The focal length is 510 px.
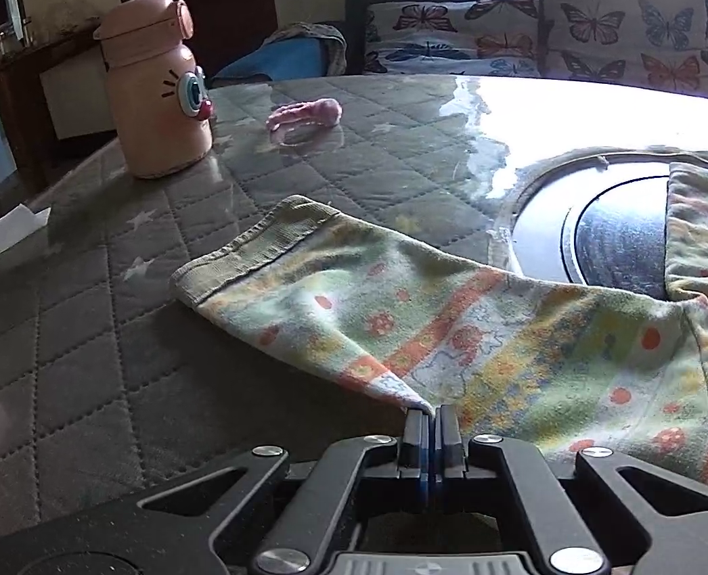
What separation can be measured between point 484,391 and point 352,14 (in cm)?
183.1

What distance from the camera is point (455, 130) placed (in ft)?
1.293

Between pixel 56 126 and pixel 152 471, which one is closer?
pixel 152 471

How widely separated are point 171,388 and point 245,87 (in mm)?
496

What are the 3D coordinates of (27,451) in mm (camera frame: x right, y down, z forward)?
(-154, 73, 188)

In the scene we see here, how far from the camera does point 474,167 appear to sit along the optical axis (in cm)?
33.5

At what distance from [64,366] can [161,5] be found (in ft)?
0.921

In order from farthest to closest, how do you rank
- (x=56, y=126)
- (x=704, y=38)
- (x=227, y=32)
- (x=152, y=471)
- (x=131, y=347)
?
(x=56, y=126) → (x=227, y=32) → (x=704, y=38) → (x=131, y=347) → (x=152, y=471)

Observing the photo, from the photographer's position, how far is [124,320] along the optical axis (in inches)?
9.96

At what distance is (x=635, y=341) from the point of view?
173 mm

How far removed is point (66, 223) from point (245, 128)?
0.194 metres

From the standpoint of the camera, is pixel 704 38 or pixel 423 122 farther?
pixel 704 38

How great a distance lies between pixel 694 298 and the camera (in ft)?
0.637

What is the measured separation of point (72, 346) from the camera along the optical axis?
0.242 meters

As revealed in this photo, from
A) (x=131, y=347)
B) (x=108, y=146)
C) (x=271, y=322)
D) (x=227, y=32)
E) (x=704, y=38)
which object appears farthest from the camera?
(x=227, y=32)

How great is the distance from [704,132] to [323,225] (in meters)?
0.365

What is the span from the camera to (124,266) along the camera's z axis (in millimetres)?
296

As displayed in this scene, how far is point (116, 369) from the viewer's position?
0.224 m

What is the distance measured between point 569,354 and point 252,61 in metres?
1.383

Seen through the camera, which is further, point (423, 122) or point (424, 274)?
point (423, 122)

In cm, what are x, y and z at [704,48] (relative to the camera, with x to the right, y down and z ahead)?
(114.3, -83.1, 125.0)

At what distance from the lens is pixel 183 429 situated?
19.0 cm

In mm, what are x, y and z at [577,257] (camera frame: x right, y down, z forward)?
(117, -16, 246)
